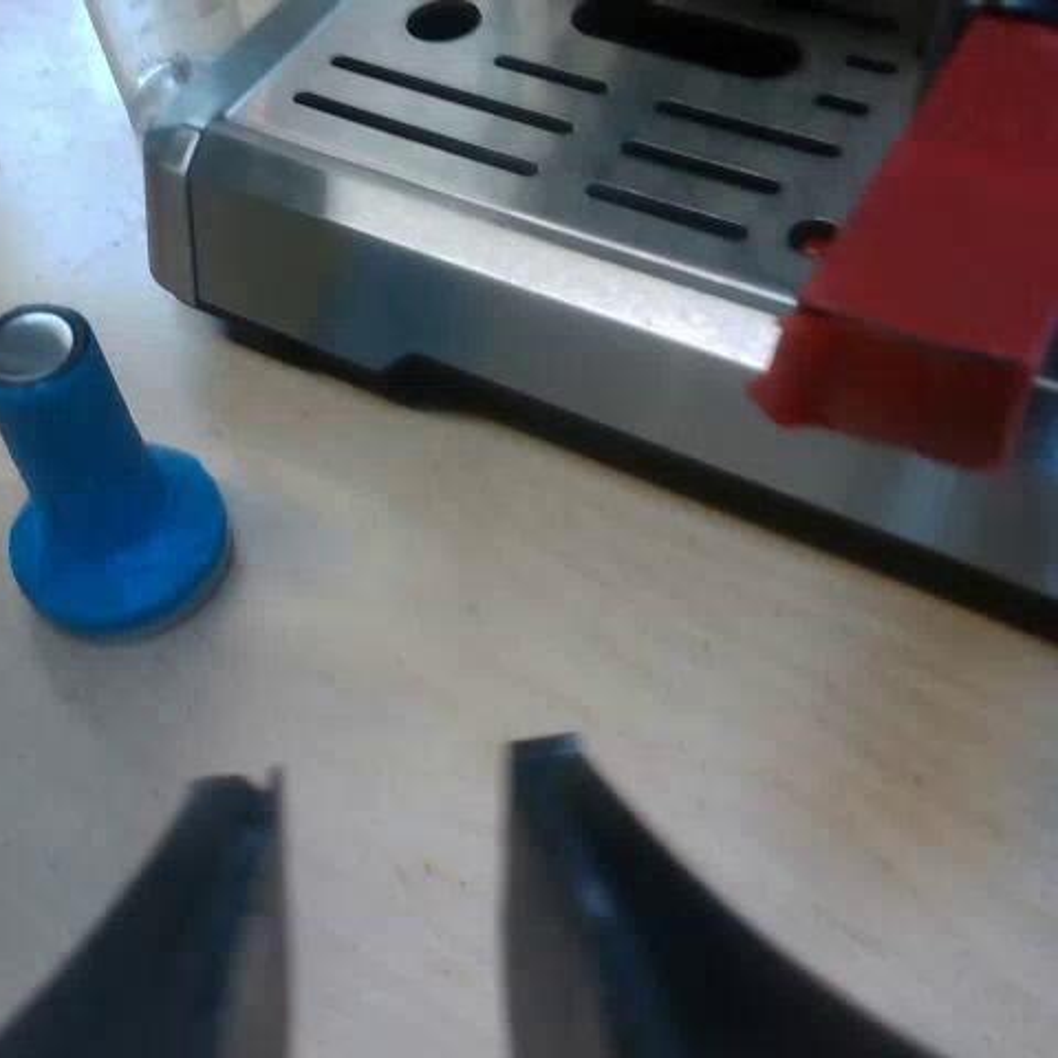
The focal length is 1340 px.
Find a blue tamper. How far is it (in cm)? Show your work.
Location: (100, 497)
Endpoints: (71, 309), (139, 632)
Size in the image = √((139 - 71)² + (632 - 309)²) = 330 px
True size ≈ 7.3 cm
Distance from the camera = focal length · true size / size in the image = 1340 · 7.3 / 330 = 29.6 cm
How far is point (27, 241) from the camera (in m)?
0.40
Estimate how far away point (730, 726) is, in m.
0.27
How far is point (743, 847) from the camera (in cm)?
25.7
